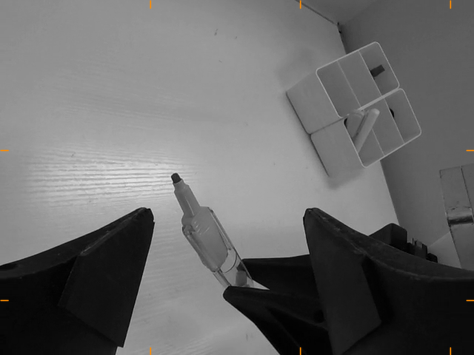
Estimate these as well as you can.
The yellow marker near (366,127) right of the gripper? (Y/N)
Y

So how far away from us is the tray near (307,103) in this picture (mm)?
508

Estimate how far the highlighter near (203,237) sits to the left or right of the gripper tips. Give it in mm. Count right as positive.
-18

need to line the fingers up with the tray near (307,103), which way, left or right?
right

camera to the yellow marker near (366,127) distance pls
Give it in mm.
477

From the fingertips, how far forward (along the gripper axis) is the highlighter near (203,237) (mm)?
13

